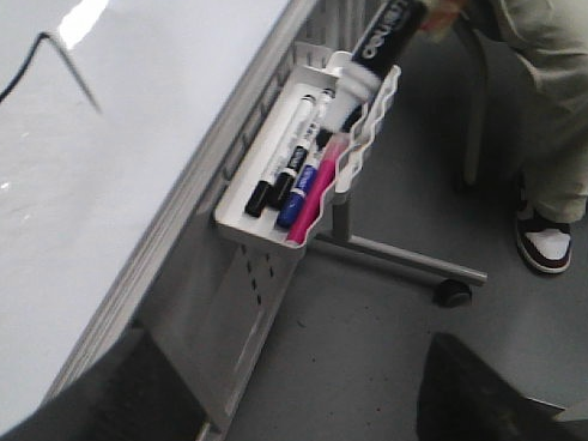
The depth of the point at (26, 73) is 29.3 centimetres.
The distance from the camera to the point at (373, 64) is 19.9 centimetres.
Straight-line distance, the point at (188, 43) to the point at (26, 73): 10.4 centimetres.
